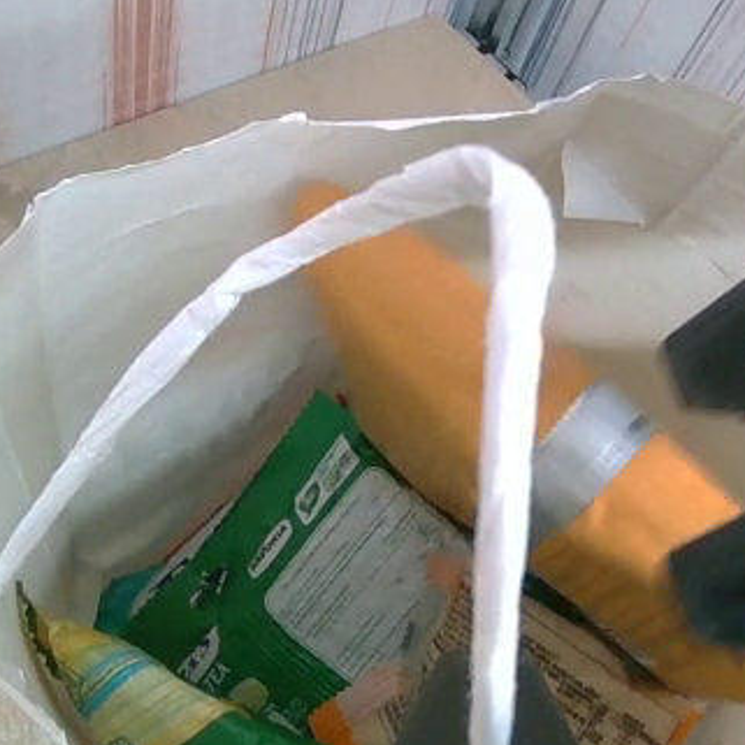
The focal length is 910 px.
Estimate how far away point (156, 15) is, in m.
0.455
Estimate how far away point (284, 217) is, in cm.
20.7
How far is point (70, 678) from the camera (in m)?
0.206
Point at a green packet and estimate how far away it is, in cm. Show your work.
Pixel: (293, 595)
Opposite edges: (221, 517), (363, 671)
Size in pixels = √((363 - 221)² + (671 - 517)²) = 209 px
Actual size ≈ 6.9 cm
Depth = focal length × actual size / size in pixels = 910 × 6.9 / 209 = 30.0 cm
